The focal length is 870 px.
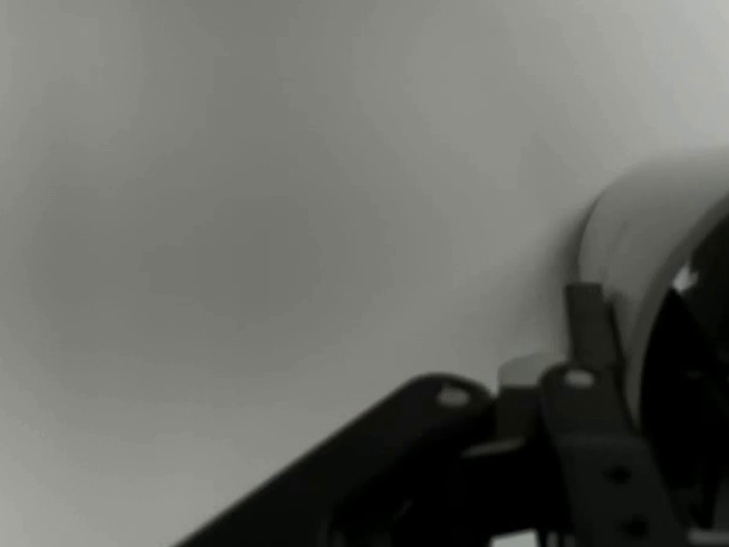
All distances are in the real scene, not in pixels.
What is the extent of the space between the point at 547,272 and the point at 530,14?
75mm

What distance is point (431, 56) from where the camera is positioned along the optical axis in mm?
250

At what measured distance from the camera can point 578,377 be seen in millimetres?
127

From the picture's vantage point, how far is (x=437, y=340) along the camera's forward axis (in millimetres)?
263

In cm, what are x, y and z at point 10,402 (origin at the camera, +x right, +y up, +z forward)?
(-10.6, -3.9, 28.1)

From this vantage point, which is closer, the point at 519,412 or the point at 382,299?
the point at 519,412

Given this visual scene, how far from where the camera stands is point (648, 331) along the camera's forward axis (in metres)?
0.135

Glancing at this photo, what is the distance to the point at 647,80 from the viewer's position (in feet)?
0.800

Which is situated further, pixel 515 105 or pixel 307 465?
pixel 515 105

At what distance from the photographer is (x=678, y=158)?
218 mm

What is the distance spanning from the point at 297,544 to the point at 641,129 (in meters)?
0.188

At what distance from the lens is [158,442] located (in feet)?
0.911

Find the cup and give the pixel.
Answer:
(668,207)

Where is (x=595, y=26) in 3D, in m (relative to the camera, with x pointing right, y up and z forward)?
(0.066, 0.071, 0.243)

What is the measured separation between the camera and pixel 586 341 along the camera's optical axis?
0.141m

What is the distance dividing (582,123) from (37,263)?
167mm

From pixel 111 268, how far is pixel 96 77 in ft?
0.184

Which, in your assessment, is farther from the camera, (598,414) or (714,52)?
(714,52)
